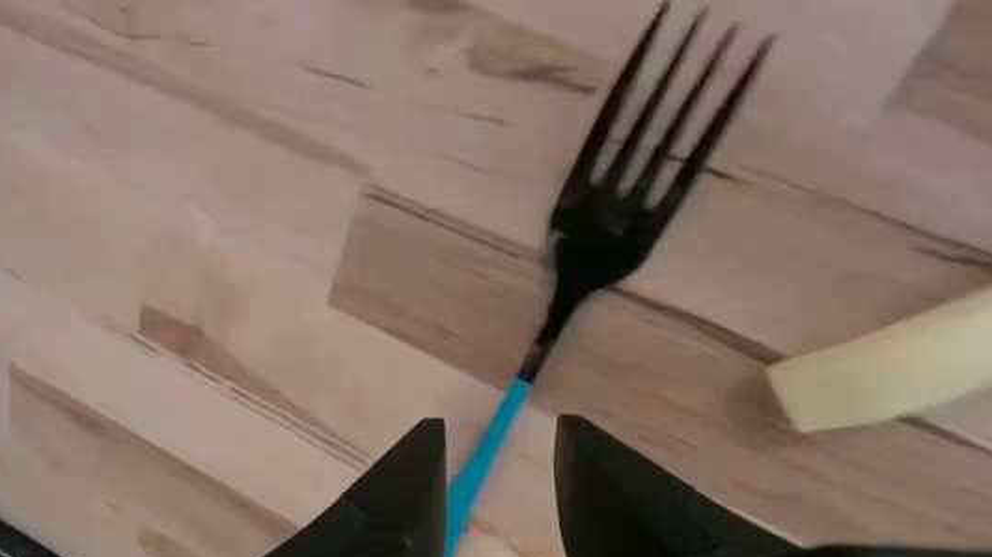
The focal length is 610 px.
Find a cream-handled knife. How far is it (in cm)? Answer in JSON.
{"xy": [905, 354], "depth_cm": 13.0}
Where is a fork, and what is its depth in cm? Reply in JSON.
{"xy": [599, 228], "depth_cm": 14.8}
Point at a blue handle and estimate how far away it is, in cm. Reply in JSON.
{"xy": [489, 457], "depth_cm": 18.2}
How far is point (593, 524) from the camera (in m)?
0.081
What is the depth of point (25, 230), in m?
0.211
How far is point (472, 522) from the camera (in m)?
0.195
